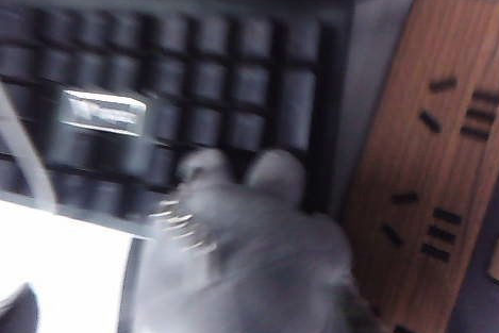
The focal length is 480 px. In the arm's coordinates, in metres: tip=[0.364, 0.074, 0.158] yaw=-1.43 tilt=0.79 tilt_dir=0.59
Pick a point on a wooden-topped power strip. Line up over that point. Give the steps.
Wooden-topped power strip: pixel (468, 50)
Going straight down, the gripper lands at: (255, 254)
Error right in the picture ~ 0.056 m
Error up in the picture ~ 0.065 m
Picture right, in the arm's axes = (cos(yaw), sin(yaw)) = (cos(-1.43), sin(-1.43)) = (0.140, -0.990)
Picture up, in the arm's axes = (-sin(yaw), cos(yaw)) = (0.990, 0.140)
Move = error right * picture right + error up * picture up = 0.056 * (0.140, -0.990) + 0.065 * (0.990, 0.140) = (0.072, -0.046) m
Goal = tip + move = (0.364, 0.074) + (0.072, -0.046) = (0.436, 0.028) m
Length of the move = sqrt(0.072**2 + (-0.046)**2) = 0.085 m
Already lined up (within 0.02 m)? 0.085 >= 0.02, so no
